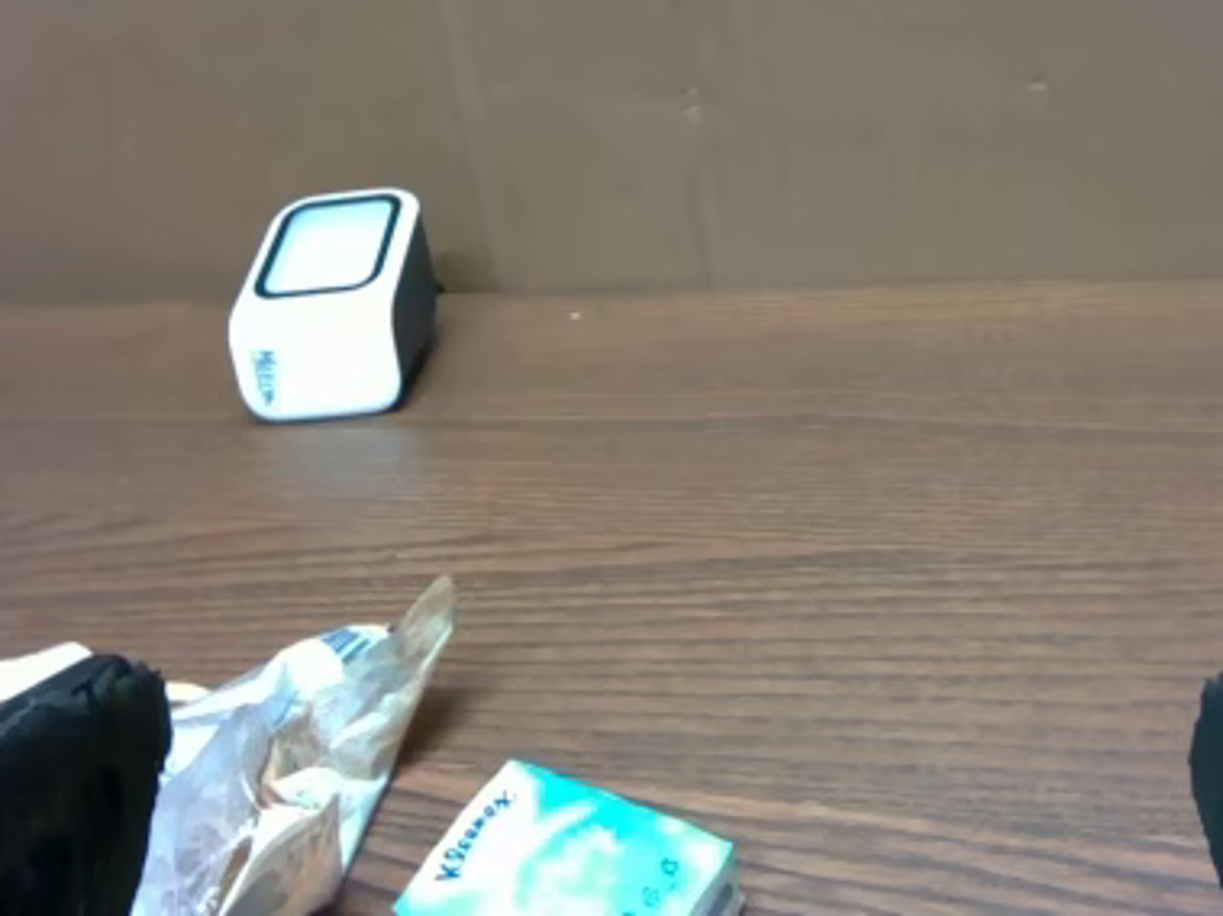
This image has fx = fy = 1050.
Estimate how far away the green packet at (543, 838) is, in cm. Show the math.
Real size ≈ 7.4 cm
Opposite edges: (443, 838), (724, 838)
Size in pixels = 724 - 443 = 281 px
Distance = focal length · real size / size in pixels = 1050 · 7.4 / 281 = 27.7 cm
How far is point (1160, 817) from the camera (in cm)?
28.4
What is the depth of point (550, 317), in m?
0.646
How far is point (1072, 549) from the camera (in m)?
0.388
